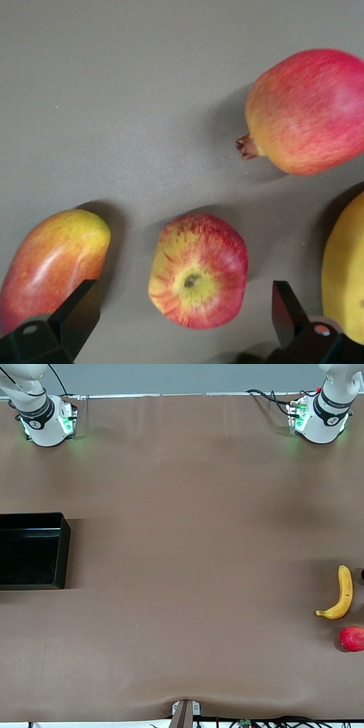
The apple at pixel x=198, y=280: how do the jaws need to move on all three axes to get there? Use cm. A rough figure will do.
=> right by 1; up by 0; forward by 2
